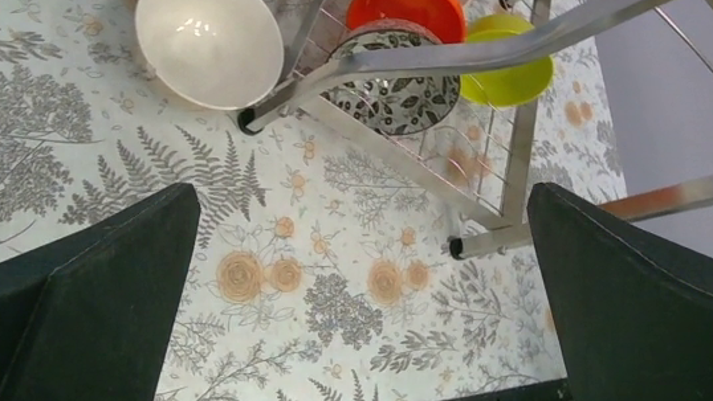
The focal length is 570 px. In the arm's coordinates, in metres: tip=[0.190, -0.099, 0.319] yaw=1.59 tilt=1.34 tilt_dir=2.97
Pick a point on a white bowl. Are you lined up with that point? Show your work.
White bowl: at (210, 40)
Where the gripper would land if lowered straight down: (80, 287)
Gap right in the image ≈ 0.060 m
Gap up in the image ≈ 0.201 m
Image right, in the arm's axes = (cos(yaw), sin(yaw)) = (cos(1.59), sin(1.59)) = (-0.019, 1.000)
Image up, in the arm's axes = (-sin(yaw), cos(yaw)) = (-1.000, -0.019)
Move = gap right × image right + gap up × image up = 0.060 × (-0.019, 1.000) + 0.201 × (-1.000, -0.019) = (-0.202, 0.056) m
Goal = tip + move = (0.190, -0.099) + (-0.202, 0.056) = (-0.012, -0.043) m
Length of the move = √((-0.202)² + 0.056²) = 0.210 m
Lined up (within 0.02 m)? 0.210 ≥ 0.02, so no
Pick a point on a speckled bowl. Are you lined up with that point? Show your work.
Speckled bowl: at (402, 106)
Where the gripper would land if lowered straight down: (80, 287)
Gap right in the image ≈ 0.232 m
Gap up in the image ≈ 0.173 m
Image right, in the arm's axes = (cos(yaw), sin(yaw)) = (cos(1.59), sin(1.59)) = (-0.019, 1.000)
Image up, in the arm's axes = (-sin(yaw), cos(yaw)) = (-1.000, -0.019)
Move = gap right × image right + gap up × image up = 0.232 × (-0.019, 1.000) + 0.173 × (-1.000, -0.019) = (-0.177, 0.229) m
Goal = tip + move = (0.190, -0.099) + (-0.177, 0.229) = (0.013, 0.130) m
Length of the move = √((-0.177)² + 0.229²) = 0.289 m
Lined up (within 0.02 m)? 0.289 ≥ 0.02, so no
